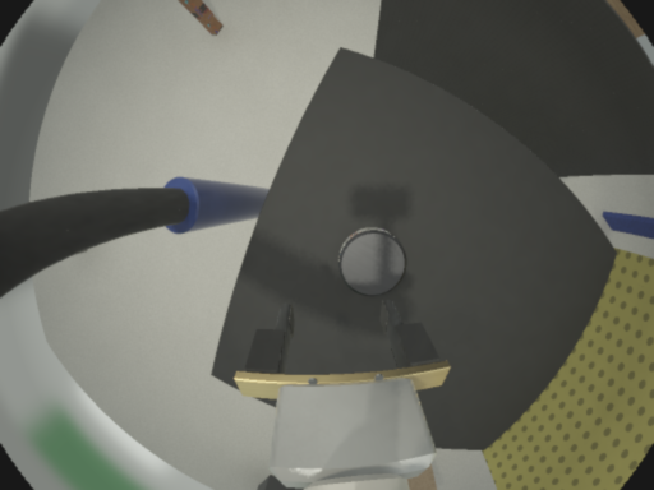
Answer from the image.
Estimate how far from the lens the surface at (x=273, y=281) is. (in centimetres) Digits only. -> 33.6
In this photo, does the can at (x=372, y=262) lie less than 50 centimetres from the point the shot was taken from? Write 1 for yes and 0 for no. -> 1
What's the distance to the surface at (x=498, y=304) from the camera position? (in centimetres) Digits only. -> 30.8
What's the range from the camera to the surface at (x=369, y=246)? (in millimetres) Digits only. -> 279
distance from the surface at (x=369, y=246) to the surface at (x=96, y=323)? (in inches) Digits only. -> 109.0
